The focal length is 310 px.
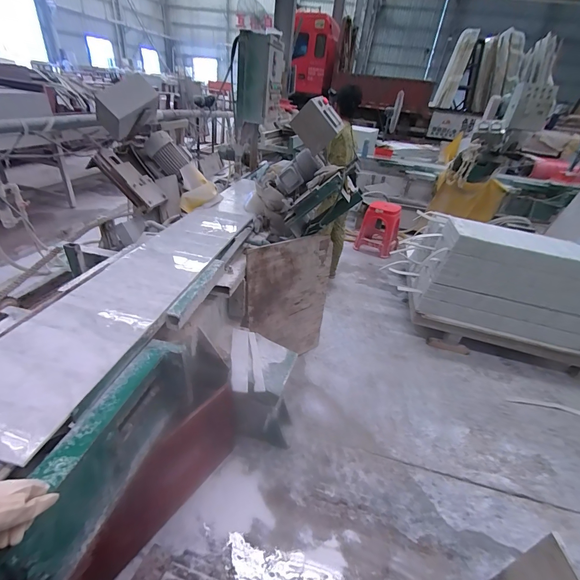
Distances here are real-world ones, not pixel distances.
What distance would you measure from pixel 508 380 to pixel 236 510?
1.627 metres

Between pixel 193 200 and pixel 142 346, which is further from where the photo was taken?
pixel 193 200

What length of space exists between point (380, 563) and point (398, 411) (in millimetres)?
623

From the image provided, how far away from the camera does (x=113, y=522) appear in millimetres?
892

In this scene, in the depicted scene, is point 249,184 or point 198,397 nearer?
point 198,397

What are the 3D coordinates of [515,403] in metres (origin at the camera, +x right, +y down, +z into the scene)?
(1.214, 0.609, 1.671)

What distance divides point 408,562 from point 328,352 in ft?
3.199

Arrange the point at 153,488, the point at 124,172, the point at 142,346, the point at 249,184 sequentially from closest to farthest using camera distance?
the point at 142,346 → the point at 153,488 → the point at 124,172 → the point at 249,184

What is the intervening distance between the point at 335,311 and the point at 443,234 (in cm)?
84.4

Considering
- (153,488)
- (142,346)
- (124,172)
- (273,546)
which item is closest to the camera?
(142,346)

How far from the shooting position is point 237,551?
1.050 m

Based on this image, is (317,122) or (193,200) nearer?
(317,122)

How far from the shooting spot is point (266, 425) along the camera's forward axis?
1213mm

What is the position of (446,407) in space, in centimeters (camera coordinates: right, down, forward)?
(80.9, 61.0, 160.7)

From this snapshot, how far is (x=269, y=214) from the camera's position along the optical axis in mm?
1636

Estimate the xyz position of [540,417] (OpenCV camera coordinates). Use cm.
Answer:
(129.9, 65.9, 160.6)

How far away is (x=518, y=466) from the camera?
1370mm

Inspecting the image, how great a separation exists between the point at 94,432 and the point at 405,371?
154.2 cm

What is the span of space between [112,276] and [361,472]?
4.033 ft

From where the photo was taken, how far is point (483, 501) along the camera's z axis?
1.248 metres

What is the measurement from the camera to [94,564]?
0.897 meters

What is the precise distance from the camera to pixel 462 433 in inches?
58.97

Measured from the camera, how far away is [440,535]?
113.5 cm
